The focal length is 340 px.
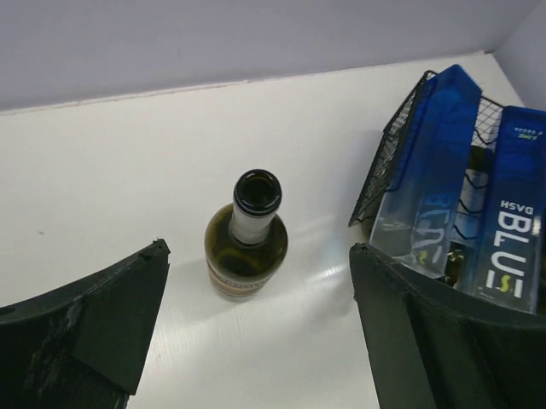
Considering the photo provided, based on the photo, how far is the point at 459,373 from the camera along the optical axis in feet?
0.218

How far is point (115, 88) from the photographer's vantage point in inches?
20.53

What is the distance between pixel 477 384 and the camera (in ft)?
0.208

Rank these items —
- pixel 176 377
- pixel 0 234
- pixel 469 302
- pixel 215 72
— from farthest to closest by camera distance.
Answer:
pixel 215 72, pixel 0 234, pixel 176 377, pixel 469 302

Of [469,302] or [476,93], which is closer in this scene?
[469,302]

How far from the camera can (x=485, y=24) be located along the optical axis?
0.629m

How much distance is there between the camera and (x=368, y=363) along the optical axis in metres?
0.441

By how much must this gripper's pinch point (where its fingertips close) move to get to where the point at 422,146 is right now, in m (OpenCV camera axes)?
(0.179, -0.092, 0.240)

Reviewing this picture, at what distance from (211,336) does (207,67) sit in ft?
1.340

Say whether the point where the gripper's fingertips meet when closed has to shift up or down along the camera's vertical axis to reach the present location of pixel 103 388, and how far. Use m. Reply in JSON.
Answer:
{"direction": "down", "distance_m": 0.031}

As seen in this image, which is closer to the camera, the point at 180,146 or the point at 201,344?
the point at 201,344

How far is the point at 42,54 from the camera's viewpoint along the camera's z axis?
43.6cm

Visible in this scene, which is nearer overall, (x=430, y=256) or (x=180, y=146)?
(x=430, y=256)

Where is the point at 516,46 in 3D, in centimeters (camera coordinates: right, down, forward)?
(49.5, -33.3, 67.8)

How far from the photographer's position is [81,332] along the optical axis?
0.262 feet

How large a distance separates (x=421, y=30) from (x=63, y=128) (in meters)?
0.624

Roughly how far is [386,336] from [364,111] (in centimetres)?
55.2

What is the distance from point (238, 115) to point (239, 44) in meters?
0.107

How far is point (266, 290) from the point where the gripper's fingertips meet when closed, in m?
0.322

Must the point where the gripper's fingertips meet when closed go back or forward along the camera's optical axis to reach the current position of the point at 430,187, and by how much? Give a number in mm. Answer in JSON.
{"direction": "forward", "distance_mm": 208}

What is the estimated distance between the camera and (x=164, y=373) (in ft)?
1.324

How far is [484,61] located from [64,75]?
783 mm

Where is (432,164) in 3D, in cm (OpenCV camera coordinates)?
(17.5, -5.0, 37.1)

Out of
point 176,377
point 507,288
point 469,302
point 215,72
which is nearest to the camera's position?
point 469,302

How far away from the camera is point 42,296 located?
8.7 centimetres

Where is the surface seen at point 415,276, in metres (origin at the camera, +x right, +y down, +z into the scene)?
(0.043, 0.021, 0.102)

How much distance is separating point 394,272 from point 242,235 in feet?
0.478
